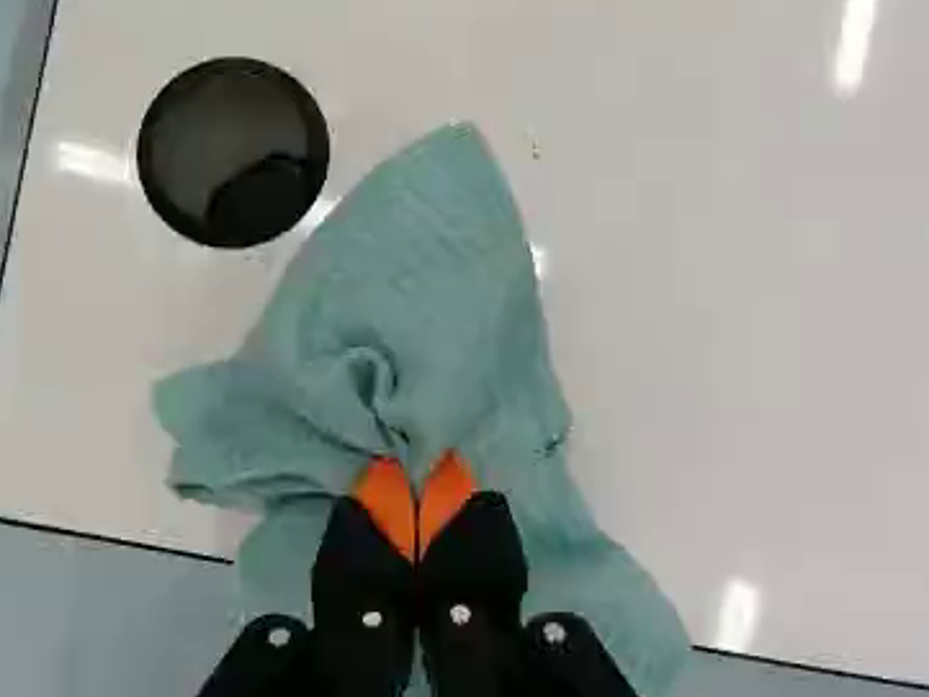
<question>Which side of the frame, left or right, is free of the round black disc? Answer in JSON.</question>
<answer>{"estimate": "right"}</answer>
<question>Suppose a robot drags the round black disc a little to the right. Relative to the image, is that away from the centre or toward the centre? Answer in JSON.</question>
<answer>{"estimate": "toward the centre"}</answer>
